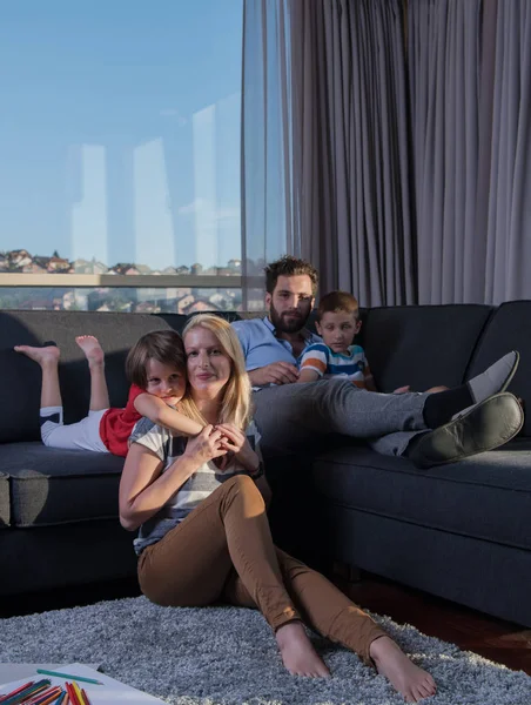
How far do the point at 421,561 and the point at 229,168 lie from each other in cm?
281

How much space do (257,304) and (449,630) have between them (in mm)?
2470

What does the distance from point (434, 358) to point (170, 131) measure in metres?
2.17

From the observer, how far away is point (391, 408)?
91.9 inches

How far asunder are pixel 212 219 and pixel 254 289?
44cm

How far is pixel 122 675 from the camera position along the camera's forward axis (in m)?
1.75

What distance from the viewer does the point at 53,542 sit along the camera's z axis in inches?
87.4

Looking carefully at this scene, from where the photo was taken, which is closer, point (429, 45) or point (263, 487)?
point (263, 487)

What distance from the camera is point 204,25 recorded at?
176 inches

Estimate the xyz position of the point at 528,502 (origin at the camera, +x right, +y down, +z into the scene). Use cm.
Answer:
(57, 33, 186)

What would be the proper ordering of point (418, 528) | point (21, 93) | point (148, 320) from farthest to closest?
point (21, 93)
point (148, 320)
point (418, 528)

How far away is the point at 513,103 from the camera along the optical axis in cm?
383

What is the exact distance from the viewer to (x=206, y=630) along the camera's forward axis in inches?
78.4

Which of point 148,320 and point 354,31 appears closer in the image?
point 148,320

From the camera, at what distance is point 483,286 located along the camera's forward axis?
4188mm

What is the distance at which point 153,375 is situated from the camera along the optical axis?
7.30ft

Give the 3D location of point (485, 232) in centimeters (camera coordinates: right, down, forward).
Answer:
(107, -59, 415)

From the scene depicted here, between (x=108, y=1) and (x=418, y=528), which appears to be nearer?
(x=418, y=528)

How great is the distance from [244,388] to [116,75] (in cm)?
266

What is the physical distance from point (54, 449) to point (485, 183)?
255 cm

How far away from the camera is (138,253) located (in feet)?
14.0

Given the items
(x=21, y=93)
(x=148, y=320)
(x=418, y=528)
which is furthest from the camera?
(x=21, y=93)

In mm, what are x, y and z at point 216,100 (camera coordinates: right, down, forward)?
(-254, -1315, 4453)
